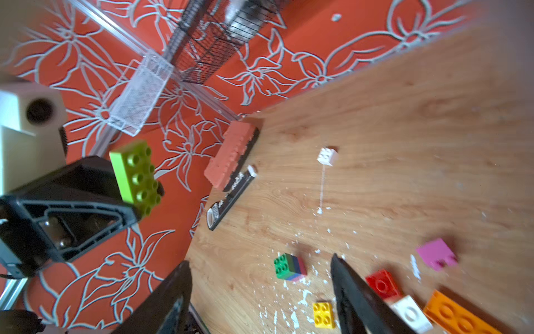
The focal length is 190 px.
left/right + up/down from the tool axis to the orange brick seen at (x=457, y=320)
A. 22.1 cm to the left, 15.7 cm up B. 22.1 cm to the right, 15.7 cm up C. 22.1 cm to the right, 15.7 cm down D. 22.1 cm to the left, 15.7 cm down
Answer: C
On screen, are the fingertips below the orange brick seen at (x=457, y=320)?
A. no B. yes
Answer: A
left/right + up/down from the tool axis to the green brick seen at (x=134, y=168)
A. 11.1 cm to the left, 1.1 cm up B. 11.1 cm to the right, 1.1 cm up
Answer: A
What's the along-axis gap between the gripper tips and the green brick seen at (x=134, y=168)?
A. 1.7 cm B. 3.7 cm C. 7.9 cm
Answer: C
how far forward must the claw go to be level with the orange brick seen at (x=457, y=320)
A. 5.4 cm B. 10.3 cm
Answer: A
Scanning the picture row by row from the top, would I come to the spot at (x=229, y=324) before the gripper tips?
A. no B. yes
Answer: A
